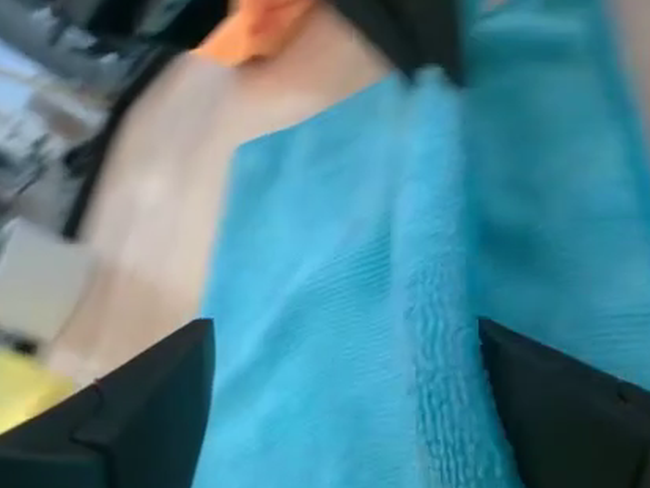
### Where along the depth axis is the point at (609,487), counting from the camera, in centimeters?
It's roughly 6.6 centimeters from the lens.

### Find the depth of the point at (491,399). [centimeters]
Roughly 9.6 centimeters.

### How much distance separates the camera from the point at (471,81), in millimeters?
Looks like 188 millimeters.

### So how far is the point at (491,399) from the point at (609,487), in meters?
That's roughly 0.031 meters.

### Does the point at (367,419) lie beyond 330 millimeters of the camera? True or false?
False.

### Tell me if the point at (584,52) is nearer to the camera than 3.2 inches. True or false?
False.

